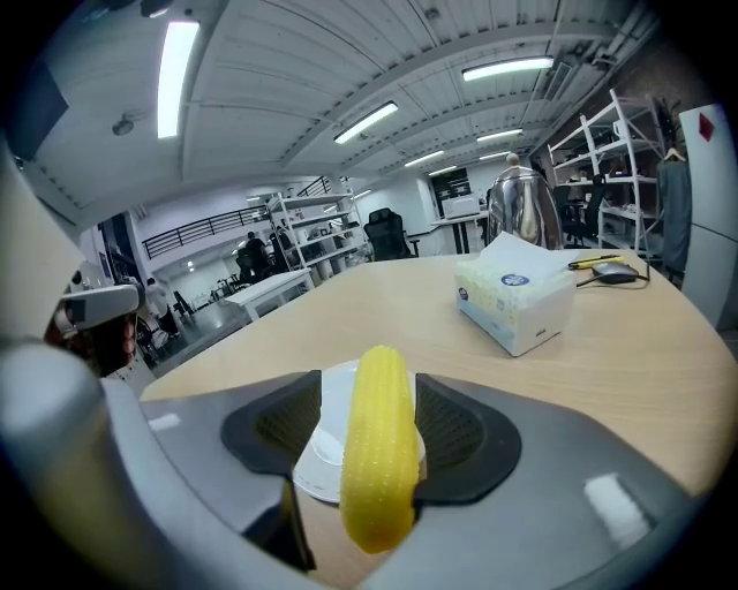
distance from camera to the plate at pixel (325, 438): 120 millimetres.
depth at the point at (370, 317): 360 millimetres.
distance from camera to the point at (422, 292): 393 millimetres.
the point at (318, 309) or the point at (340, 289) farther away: The point at (340, 289).
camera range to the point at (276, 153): 2626 millimetres.
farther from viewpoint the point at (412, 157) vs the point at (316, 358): The point at (412, 157).
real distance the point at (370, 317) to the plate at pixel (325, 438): 254 millimetres.
